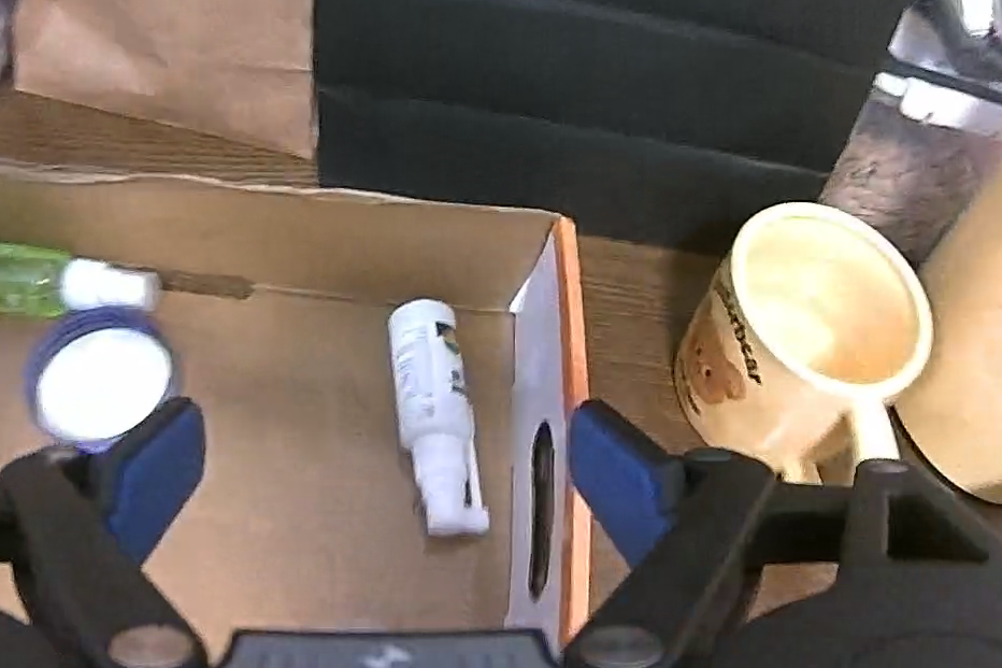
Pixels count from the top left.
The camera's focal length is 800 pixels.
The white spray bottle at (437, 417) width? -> About 3.0 cm.
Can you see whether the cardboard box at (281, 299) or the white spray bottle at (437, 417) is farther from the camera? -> It's the cardboard box.
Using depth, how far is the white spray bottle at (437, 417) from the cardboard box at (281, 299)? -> I'd say 10.3 cm.
